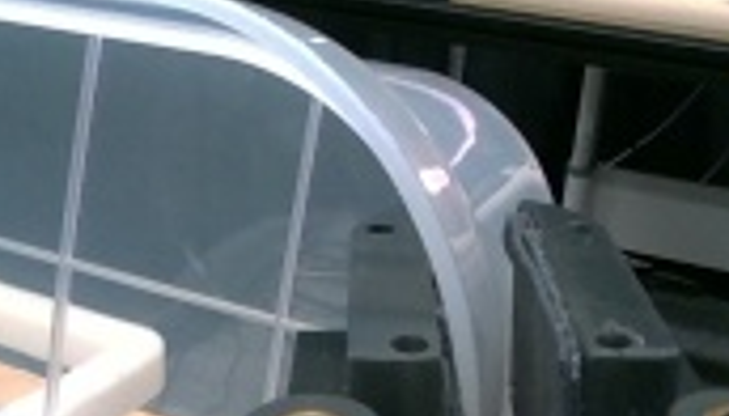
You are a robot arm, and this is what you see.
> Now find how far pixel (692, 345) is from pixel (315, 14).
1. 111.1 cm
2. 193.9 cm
1
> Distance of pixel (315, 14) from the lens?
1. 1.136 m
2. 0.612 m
1
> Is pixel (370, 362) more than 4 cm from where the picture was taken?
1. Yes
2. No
1
